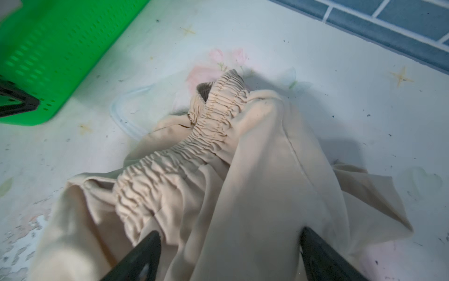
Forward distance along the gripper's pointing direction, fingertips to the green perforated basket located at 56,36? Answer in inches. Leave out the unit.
7.4
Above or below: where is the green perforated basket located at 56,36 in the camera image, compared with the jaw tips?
above
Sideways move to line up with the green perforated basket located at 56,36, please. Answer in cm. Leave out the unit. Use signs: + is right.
-22.2
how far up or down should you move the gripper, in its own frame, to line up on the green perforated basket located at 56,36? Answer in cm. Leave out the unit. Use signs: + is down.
-11.4
